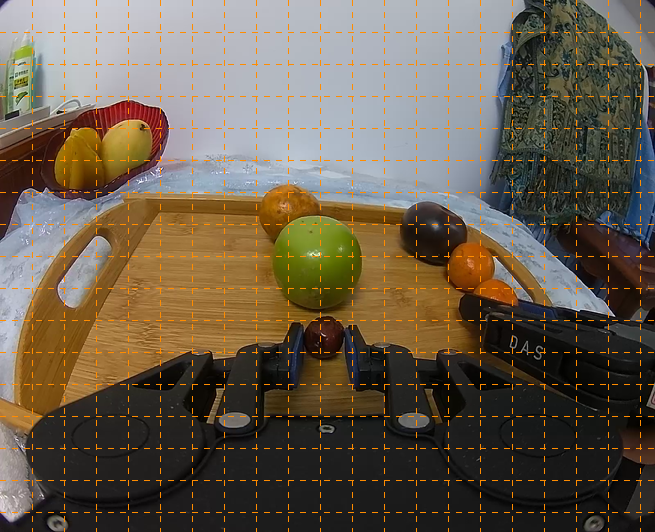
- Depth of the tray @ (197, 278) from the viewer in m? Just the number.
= 0.208
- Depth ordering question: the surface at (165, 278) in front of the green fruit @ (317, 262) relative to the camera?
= no
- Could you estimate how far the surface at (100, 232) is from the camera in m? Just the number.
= 0.197
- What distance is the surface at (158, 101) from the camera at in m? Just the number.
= 0.505
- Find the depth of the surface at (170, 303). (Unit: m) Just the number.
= 0.183
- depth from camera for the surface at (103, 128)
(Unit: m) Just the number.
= 0.389
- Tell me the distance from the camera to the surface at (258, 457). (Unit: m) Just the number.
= 0.049
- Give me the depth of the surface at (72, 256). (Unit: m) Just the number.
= 0.158
